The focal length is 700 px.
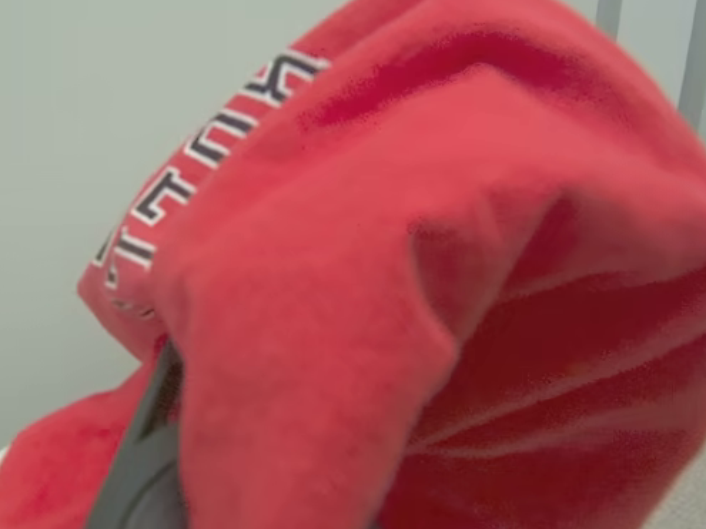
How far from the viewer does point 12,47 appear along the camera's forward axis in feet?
1.630

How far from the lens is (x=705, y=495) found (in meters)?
0.440

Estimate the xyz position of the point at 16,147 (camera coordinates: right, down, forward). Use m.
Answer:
(-0.264, -0.094, 0.519)

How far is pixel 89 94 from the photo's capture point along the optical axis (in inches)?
21.71

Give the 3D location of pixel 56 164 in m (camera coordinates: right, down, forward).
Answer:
(-0.243, -0.083, 0.546)

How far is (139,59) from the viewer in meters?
0.574

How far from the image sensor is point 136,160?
597mm

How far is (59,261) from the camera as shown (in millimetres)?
571

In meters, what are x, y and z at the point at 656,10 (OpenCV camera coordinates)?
(0.404, -0.342, 1.021)

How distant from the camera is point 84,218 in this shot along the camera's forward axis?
1.894 ft

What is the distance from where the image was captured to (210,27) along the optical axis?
615 mm

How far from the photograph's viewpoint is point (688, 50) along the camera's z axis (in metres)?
1.010
